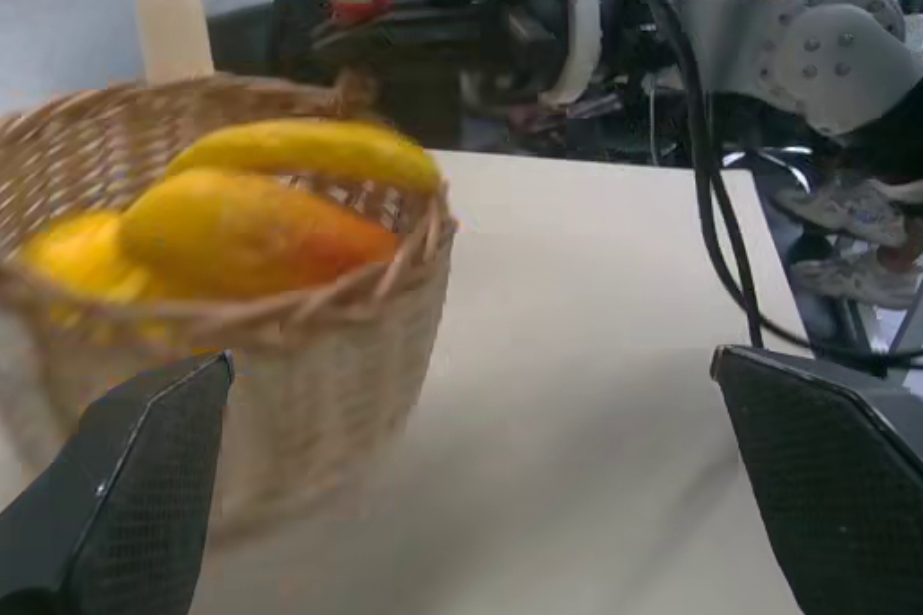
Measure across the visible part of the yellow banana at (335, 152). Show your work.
Actual span ≈ 9.7 cm
Endpoints: (194, 143), (432, 159)
Apparent span = sqrt((432 - 194)^2 + (159 - 143)^2) = 239 px
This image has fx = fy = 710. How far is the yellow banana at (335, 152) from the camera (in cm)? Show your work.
Distance = focal length * actual span / apparent span = 710 * 9.7 / 239 = 28.8 cm
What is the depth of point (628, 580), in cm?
30.6
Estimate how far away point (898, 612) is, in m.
0.066
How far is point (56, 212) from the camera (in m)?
0.336
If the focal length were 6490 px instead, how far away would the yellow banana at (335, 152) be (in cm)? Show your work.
Distance = focal length * actual span / apparent span = 6490 * 9.7 / 239 = 263.4 cm
